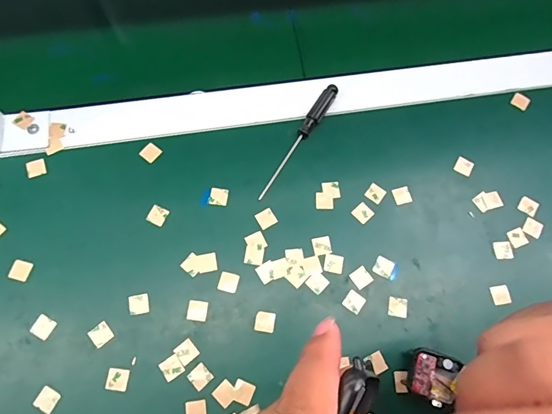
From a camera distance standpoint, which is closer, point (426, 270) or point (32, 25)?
point (426, 270)

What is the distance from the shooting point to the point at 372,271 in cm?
34.8

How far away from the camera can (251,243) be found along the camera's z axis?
350 millimetres

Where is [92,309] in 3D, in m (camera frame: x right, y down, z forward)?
(-0.150, 0.083, 0.328)

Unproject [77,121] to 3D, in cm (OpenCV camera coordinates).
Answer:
(-18.7, -8.1, 37.9)

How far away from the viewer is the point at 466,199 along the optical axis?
37.4 cm

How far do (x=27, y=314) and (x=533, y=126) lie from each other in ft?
1.618

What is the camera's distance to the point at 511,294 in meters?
0.346

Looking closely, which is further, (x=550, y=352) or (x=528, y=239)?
(x=528, y=239)

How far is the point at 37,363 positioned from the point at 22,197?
14.1cm

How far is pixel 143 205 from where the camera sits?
357mm

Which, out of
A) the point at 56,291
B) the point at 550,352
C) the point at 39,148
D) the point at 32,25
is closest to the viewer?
the point at 550,352

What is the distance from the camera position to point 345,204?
1.199 feet

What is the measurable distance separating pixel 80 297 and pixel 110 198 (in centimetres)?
8.7

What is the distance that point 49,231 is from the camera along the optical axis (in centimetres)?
34.7

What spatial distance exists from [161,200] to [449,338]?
270 millimetres

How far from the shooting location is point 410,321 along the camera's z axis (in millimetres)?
335

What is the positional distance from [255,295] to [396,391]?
5.28 inches

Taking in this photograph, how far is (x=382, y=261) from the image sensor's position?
13.78 inches

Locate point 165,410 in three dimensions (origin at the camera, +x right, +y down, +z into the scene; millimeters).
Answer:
(-85, 155, 307)

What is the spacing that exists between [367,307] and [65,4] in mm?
601

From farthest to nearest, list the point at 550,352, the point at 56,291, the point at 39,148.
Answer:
the point at 39,148, the point at 56,291, the point at 550,352

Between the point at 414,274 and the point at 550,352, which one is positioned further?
the point at 414,274
